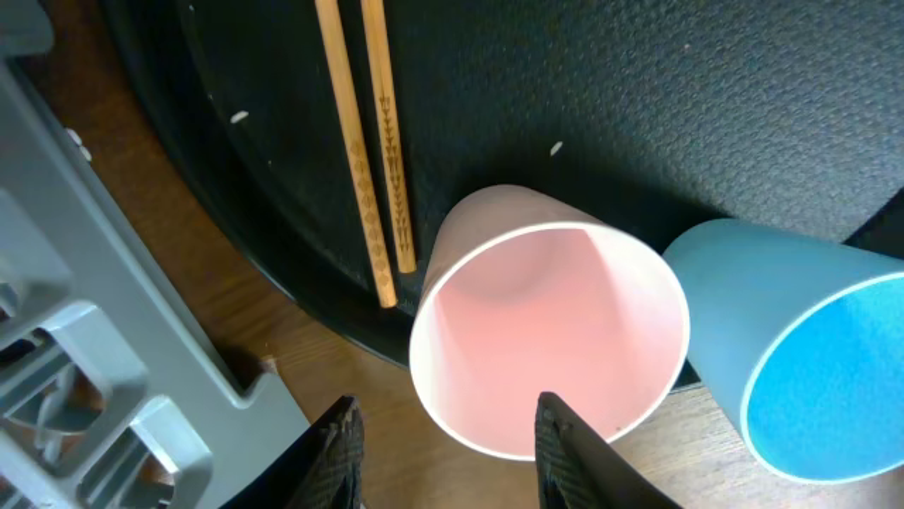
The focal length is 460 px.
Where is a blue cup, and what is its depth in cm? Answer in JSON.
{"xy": [795, 297], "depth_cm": 13.0}
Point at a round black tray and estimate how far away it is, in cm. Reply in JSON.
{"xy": [721, 105], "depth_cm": 18.5}
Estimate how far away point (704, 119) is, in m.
0.187
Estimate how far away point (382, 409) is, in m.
0.239
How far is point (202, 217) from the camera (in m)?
0.194
